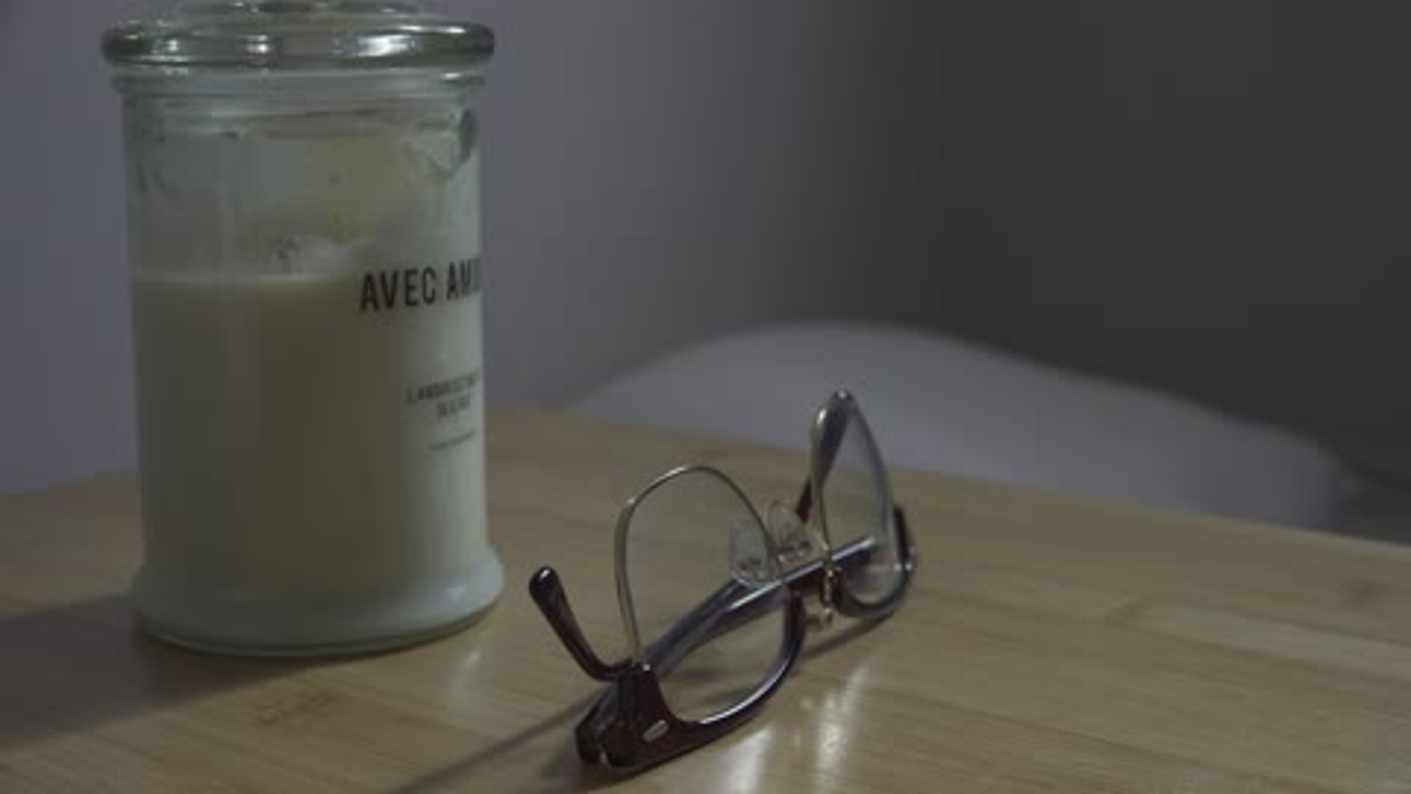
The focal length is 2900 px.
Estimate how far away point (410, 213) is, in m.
0.877
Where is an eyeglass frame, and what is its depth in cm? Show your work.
Position in the image: (636, 680)
Edge pixels: (574, 736), (886, 469)
Size in pixels = √((886 - 574)² + (736 - 469)²) = 411 px
True size ≈ 11.4 cm
Depth = focal length · true size / size in pixels = 2900 · 11.4 / 411 = 80.4 cm
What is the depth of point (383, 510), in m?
0.879
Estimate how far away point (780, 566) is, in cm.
90.7
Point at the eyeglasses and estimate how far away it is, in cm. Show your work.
Position in the image: (733, 592)
Edge pixels: (577, 727), (883, 466)
Size in pixels = √((883 - 577)² + (727 - 466)²) = 402 px
True size ≈ 12.6 cm
Depth = focal length · true size / size in pixels = 2900 · 12.6 / 402 = 90.9 cm
